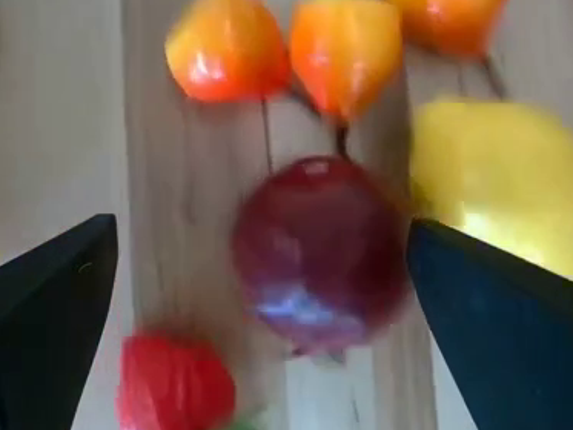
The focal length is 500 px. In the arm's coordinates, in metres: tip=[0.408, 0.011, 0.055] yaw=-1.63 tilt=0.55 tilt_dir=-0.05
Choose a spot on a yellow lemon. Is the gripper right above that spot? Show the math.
Yellow lemon: at (510, 189)
Going straight down, the gripper lands at: (265, 249)
Offset right in the picture: about 0.057 m
Offset up in the picture: about 0.013 m
Picture right, in the arm's axes = (cos(yaw), sin(yaw)) = (cos(-1.63), sin(-1.63)) = (-0.059, -0.998)
Picture up, in the arm's axes = (-sin(yaw), cos(yaw)) = (0.998, -0.059)
Move = offset right * picture right + offset up * picture up = 0.057 * (-0.059, -0.998) + 0.013 * (0.998, -0.059) = (0.010, -0.058) m
New position = tip + move = (0.408, 0.011) + (0.010, -0.058) = (0.418, -0.047) m
Distance to move = sqrt(0.010^2 + (-0.058)^2) = 0.059 m
Lined up (within 0.02 m)? 0.059 >= 0.02, so no
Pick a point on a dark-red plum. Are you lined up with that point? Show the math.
Dark-red plum: at (323, 251)
Going straight down, the gripper lands at: (265, 249)
Offset right in the picture: about 0.013 m
Offset up in the picture: about 0.000 m
Picture right, in the arm's axes = (cos(yaw), sin(yaw)) = (cos(-1.63), sin(-1.63)) = (-0.059, -0.998)
Picture up, in the arm's axes = (-sin(yaw), cos(yaw)) = (0.998, -0.059)
Move = offset right * picture right + offset up * picture up = 0.013 * (-0.059, -0.998) + 0.000 * (0.998, -0.059) = (-0.001, -0.013) m
New position = tip + move = (0.408, 0.011) + (-0.001, -0.013) = (0.407, -0.002) m
Distance to move = sqrt((-0.001)^2 + (-0.013)^2) = 0.013 m
Lined up (within 0.02 m)? 0.013 < 0.02, so yes
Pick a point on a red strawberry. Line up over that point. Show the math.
Red strawberry: at (175, 381)
Going straight down, the gripper lands at: (265, 249)
Offset right in the picture: about -0.022 m
Offset up in the picture: about -0.033 m
Picture right, in the arm's axes = (cos(yaw), sin(yaw)) = (cos(-1.63), sin(-1.63)) = (-0.059, -0.998)
Picture up, in the arm's axes = (-sin(yaw), cos(yaw)) = (0.998, -0.059)
Move = offset right * picture right + offset up * picture up = -0.022 * (-0.059, -0.998) + (-0.033) * (0.998, -0.059) = (-0.032, 0.024) m
New position = tip + move = (0.408, 0.011) + (-0.032, 0.024) = (0.376, 0.035) m
Distance to move = sqrt((-0.032)^2 + 0.024^2) = 0.040 m
Lined up to begin with (within 0.02 m)? 0.040 >= 0.02, so no
